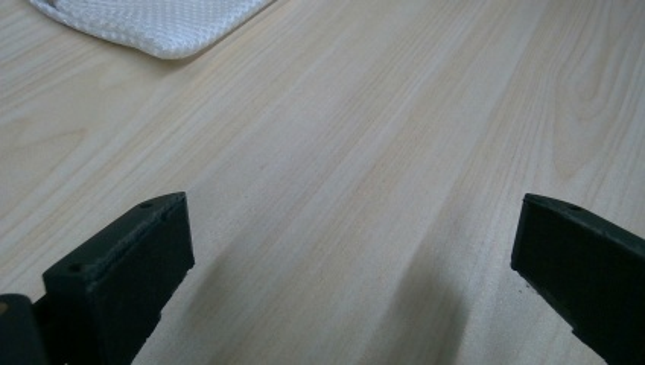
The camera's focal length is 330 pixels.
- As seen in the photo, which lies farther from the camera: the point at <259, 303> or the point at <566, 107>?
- The point at <566, 107>
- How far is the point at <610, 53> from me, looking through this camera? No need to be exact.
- 7 inches
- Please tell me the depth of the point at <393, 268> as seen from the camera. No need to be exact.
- 4 inches
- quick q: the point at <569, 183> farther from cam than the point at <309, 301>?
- Yes
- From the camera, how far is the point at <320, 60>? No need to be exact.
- 6 inches
